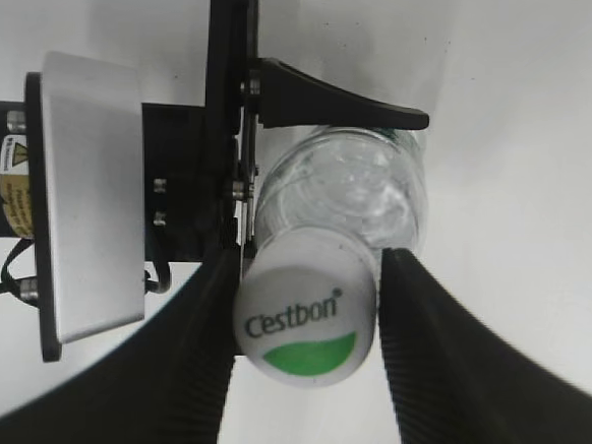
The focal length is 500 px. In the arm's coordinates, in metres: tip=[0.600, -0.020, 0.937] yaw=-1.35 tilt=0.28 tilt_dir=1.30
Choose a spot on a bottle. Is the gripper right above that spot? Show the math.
Bottle: pixel (344, 185)
Going straight down, the gripper lands at: (311, 285)
Error right in the image ≈ 0.002 m
Error up in the image ≈ 0.015 m
Image right, in the arm's axes = (cos(yaw), sin(yaw)) = (cos(-1.35), sin(-1.35)) = (0.219, -0.976)
Image up, in the arm's axes = (-sin(yaw), cos(yaw)) = (0.976, 0.219)
Move = error right × image right + error up × image up = 0.002 × (0.219, -0.976) + 0.015 × (0.976, 0.219) = (0.015, 0.001) m
Goal = tip + move = (0.600, -0.020) + (0.015, 0.001) = (0.615, -0.019) m
Length of the move = √(0.015² + 0.001²) = 0.015 m
Lined up (within 0.02 m)? 0.015 < 0.02, so yes
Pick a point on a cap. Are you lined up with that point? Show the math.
Cap: pixel (308, 302)
Going straight down, the gripper lands at: (311, 285)
Error right in the image ≈ 0.005 m
Error up in the image ≈ 0.007 m (measured parallel to the ground, though from here the point appears below the landing spot)
Image right, in the arm's axes = (cos(yaw), sin(yaw)) = (cos(-1.35), sin(-1.35)) = (0.219, -0.976)
Image up, in the arm's axes = (-sin(yaw), cos(yaw)) = (0.976, 0.219)
Move = error right × image right + error up × image up = 0.005 × (0.219, -0.976) + 0.007 × (0.976, 0.219) = (0.008, -0.003) m
Goal = tip + move = (0.600, -0.020) + (0.008, -0.003) = (0.608, -0.023) m
Length of the move = √(0.008² + (-0.003)²) = 0.009 m
Lined up (within 0.02 m)? 0.009 < 0.02, so yes
